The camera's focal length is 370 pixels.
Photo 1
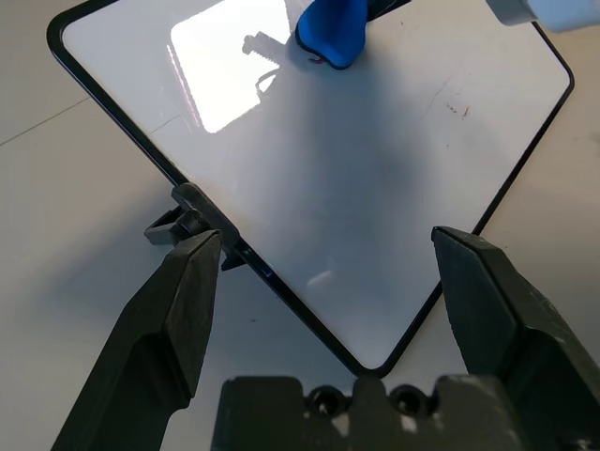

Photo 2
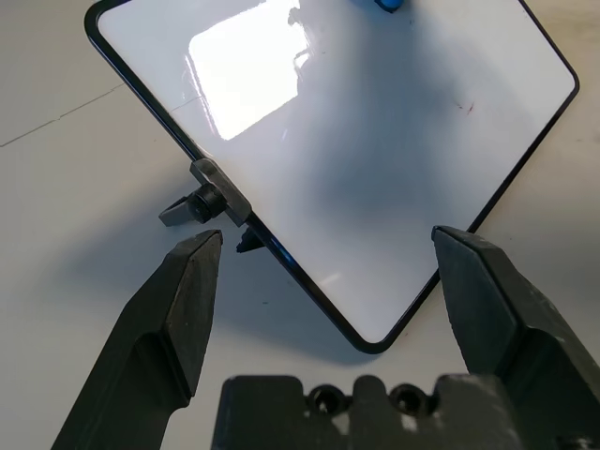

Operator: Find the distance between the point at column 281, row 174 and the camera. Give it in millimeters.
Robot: around 92 mm
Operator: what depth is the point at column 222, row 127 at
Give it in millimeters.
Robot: around 86 mm
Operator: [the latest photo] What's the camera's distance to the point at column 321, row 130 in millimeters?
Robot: around 100 mm
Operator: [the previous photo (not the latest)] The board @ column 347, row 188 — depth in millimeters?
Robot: around 102 mm
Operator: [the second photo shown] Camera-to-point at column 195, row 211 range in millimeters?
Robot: around 79 mm
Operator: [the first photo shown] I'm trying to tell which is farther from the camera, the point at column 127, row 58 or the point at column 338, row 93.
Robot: the point at column 338, row 93
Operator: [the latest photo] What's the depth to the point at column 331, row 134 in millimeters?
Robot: around 102 mm
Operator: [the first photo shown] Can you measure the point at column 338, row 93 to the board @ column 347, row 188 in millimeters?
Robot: around 27 mm
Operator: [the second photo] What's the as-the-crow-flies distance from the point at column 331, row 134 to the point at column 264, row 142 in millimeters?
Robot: around 21 mm
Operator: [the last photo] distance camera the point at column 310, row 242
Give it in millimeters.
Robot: around 95 mm
